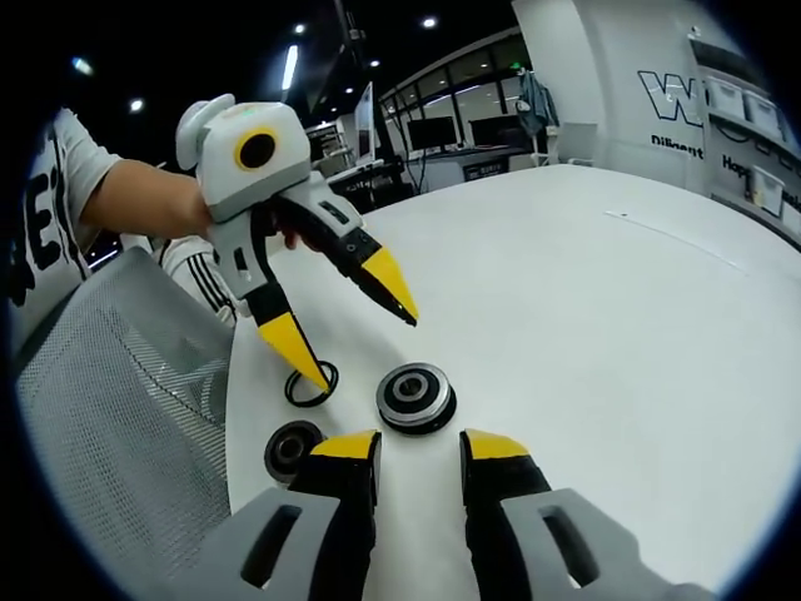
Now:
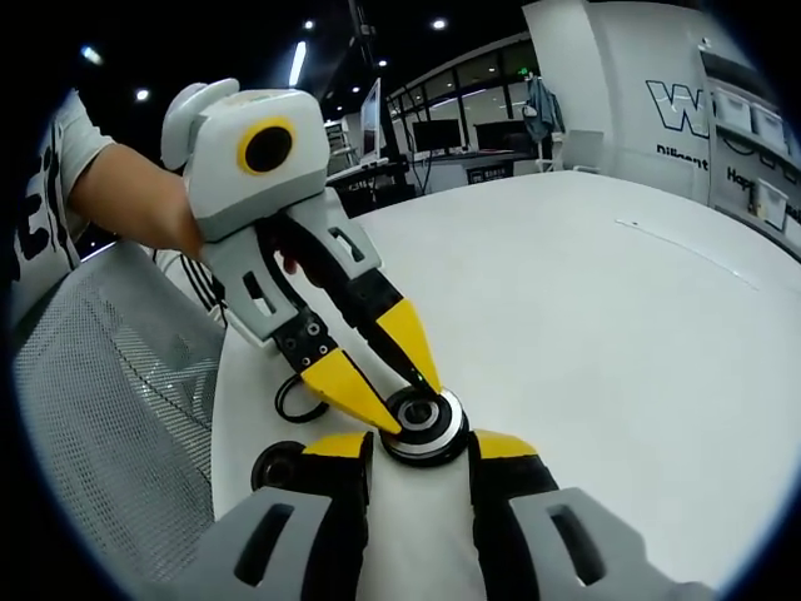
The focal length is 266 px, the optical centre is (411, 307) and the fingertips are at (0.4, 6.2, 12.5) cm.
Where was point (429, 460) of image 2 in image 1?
[418, 427]
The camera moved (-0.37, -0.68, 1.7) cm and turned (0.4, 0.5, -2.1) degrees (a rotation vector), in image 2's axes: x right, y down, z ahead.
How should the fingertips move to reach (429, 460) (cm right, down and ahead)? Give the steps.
Same point in image 1: (418, 427)
Lens distortion: too large to triangulate
Depth ≈ 10.8 cm
Right of the camera ≈ 0.8 cm
Down from the camera ≈ 7.0 cm
Offset = (right, down, depth) − fingertips = (0.8, 7.0, 10.8) − (0.4, 6.2, 12.5) = (0.4, 0.8, -1.7) cm
Would closing now pinch that exact spot? yes
